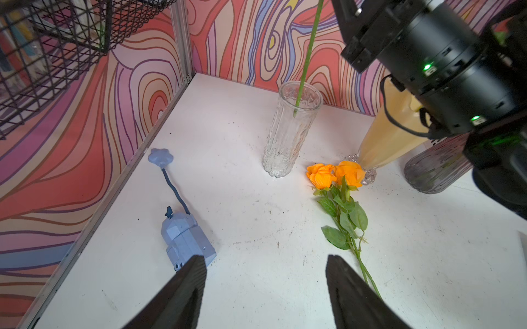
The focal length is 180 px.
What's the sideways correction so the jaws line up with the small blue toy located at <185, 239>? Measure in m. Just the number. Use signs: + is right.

-0.122

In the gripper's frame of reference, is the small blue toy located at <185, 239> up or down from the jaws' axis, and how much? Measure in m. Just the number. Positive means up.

-0.141

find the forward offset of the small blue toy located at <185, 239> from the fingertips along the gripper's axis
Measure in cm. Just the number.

14.2

